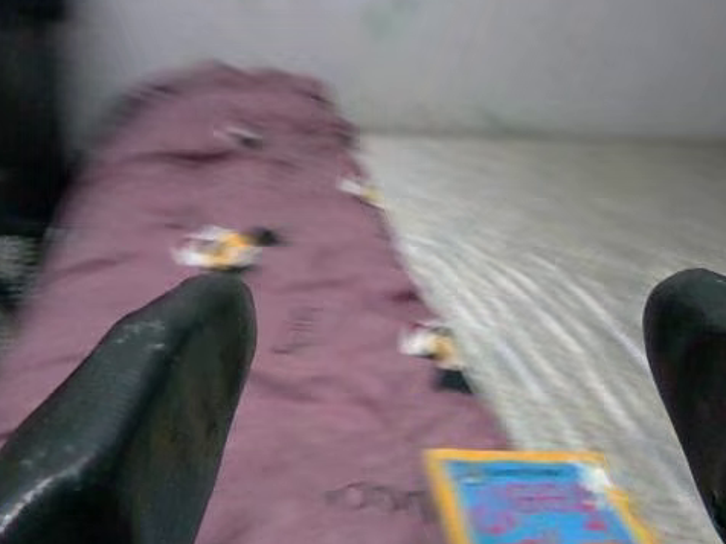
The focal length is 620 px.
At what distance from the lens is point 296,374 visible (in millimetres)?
576

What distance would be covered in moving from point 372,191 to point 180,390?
1044 millimetres

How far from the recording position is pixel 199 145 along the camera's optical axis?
1.110 m

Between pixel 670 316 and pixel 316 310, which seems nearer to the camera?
pixel 670 316

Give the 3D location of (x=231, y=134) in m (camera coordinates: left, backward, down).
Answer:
(0.244, -1.170, -0.255)

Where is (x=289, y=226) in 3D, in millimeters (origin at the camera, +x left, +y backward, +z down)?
(104, -892, -65)

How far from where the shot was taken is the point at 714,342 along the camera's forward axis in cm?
7.7

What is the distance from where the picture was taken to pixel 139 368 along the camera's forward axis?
7.0cm

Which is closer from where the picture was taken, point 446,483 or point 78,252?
point 446,483

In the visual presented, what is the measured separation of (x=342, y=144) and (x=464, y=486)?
92.7 centimetres

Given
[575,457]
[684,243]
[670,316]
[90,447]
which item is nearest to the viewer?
[90,447]

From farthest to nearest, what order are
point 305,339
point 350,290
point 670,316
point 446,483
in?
point 350,290
point 305,339
point 446,483
point 670,316

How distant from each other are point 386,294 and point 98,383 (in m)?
0.650

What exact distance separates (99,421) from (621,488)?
1.706 feet

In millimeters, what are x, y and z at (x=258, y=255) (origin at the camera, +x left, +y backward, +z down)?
(134, -812, -21)

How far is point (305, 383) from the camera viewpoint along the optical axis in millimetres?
565

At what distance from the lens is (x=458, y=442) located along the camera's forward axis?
1.640 ft

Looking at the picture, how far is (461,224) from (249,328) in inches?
35.67

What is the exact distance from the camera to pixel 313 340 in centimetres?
63.3

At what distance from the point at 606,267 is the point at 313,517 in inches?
25.39

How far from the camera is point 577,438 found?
1.784ft

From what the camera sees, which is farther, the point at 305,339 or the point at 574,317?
the point at 574,317

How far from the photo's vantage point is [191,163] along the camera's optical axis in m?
1.072
